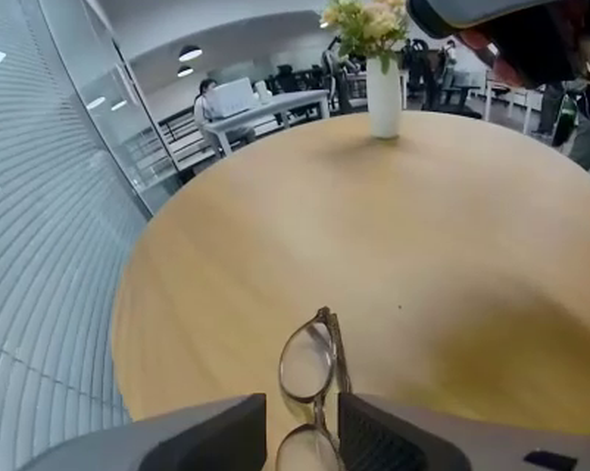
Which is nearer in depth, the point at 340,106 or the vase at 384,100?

The vase at 384,100

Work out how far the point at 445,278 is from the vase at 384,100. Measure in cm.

42.5 cm

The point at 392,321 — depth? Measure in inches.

6.2 in

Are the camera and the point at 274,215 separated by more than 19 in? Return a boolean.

False

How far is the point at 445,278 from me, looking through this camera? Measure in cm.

17.6 cm

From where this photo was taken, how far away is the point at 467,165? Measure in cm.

33.6 cm

